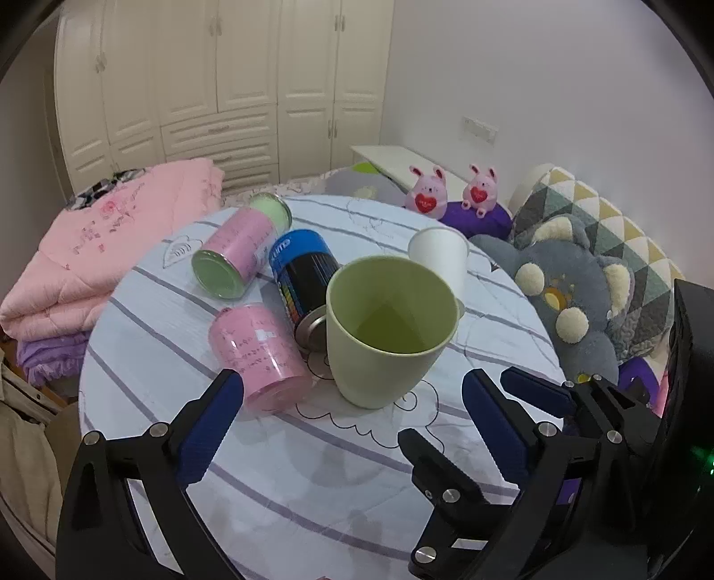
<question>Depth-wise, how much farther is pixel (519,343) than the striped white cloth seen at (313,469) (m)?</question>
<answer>approx. 0.093 m</answer>
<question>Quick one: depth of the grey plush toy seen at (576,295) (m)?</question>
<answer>approx. 0.535 m</answer>
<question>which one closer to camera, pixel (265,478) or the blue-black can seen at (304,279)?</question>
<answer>pixel (265,478)</answer>
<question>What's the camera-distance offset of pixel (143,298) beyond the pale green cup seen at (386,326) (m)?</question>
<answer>approx. 0.052 m</answer>
